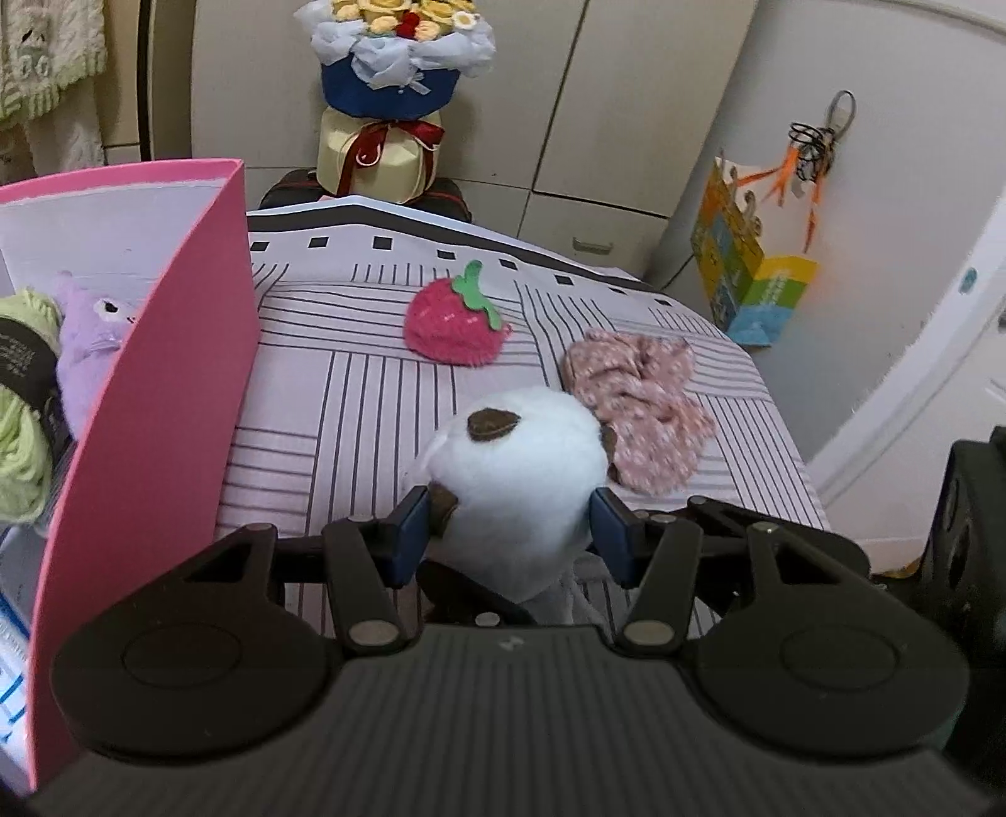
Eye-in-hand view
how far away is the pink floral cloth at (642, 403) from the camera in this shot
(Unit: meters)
approx. 0.238 m
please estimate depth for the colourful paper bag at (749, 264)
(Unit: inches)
approx. 22.6 in
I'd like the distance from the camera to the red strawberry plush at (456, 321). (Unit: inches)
approx. 10.2 in
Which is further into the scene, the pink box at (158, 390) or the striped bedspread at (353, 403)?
the striped bedspread
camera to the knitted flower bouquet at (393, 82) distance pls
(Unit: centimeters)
approx. 47.3 cm
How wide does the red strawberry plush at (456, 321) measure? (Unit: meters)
approx. 0.056 m
